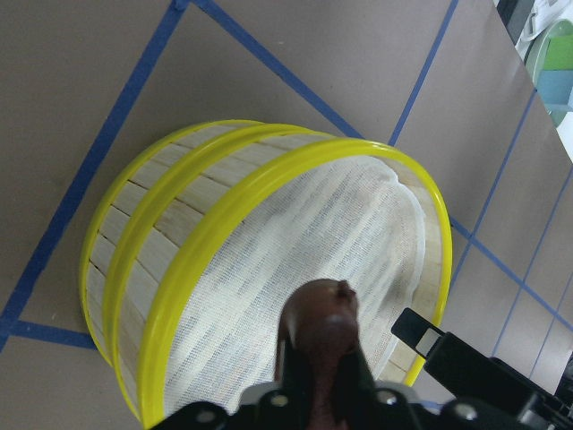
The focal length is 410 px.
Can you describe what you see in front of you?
I see a round, cream-coloured container with yellow bands on a grey surface marked with blue lines, with a dark brown object near my gripper.
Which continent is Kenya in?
Africa
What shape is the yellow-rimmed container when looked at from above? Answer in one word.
Round
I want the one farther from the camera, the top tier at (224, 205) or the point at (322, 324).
I think the top tier.
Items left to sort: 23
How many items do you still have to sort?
23 items
